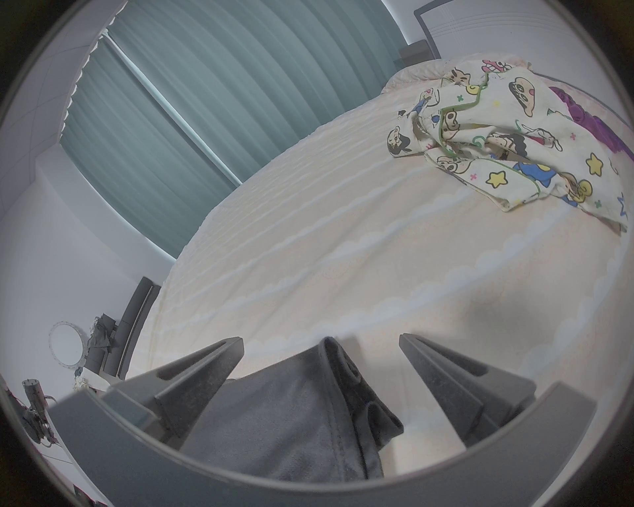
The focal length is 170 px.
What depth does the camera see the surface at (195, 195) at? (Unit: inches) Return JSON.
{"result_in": 55.5}
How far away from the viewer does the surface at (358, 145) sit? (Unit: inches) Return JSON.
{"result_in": 13.9}
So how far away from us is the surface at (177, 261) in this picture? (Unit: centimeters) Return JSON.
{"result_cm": 84.8}
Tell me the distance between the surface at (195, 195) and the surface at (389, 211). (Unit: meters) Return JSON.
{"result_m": 1.844}
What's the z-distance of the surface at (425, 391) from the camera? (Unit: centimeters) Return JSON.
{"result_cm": 7.4}
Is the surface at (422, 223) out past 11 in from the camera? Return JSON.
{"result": false}
